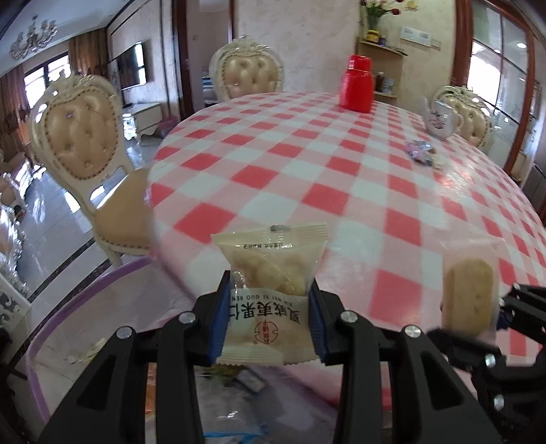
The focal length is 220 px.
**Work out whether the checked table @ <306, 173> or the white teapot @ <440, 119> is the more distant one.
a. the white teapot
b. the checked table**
a

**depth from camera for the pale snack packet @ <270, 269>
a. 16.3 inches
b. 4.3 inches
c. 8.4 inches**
b

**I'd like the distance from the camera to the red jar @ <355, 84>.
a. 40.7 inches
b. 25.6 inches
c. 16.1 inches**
b

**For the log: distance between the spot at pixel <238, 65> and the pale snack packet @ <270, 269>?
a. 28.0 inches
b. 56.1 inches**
b

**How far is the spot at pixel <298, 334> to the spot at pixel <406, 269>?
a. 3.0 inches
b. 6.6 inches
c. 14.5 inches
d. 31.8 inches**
b

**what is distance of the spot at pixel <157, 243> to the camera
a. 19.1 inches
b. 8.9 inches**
b

